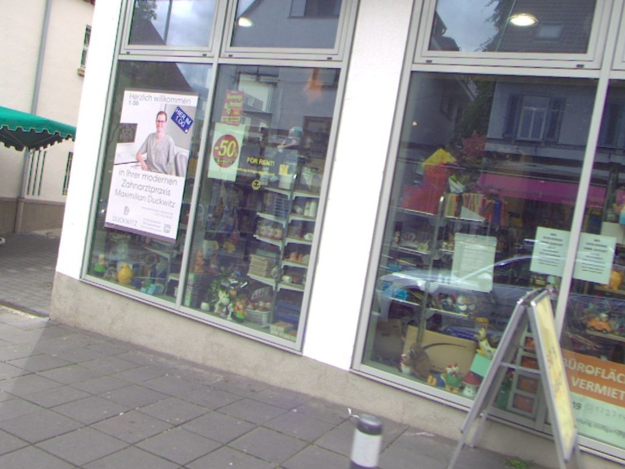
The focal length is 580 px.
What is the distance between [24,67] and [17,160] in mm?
1863

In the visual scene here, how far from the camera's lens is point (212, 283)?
11568mm

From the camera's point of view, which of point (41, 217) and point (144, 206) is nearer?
point (144, 206)

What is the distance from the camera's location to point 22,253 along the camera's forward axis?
1052cm

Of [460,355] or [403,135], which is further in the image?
[460,355]

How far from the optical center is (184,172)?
5514 mm

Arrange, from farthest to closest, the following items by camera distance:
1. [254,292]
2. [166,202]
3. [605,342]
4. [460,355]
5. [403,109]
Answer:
[254,292], [460,355], [605,342], [166,202], [403,109]

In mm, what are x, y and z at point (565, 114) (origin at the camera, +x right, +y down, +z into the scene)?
(1682, -771, 3942)

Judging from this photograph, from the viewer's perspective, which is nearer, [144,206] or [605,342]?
[144,206]

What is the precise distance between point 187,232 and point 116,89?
1777 mm

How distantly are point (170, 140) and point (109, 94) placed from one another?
1.01 metres

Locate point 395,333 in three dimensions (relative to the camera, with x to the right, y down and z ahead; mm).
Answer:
(1254, 1443, 8925)

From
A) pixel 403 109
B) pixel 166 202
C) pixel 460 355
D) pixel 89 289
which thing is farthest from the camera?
pixel 460 355

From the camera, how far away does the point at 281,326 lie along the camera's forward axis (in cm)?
823

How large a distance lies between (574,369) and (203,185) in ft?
11.2

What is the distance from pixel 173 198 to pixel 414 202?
7.87 ft

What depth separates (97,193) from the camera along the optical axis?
6055mm

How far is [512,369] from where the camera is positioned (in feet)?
25.0

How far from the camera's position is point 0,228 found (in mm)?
11773

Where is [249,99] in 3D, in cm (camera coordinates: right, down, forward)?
(-276, -560, 2489)

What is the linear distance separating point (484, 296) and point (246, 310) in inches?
144

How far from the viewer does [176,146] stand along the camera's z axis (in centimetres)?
558

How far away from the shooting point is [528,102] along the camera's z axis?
4055 mm
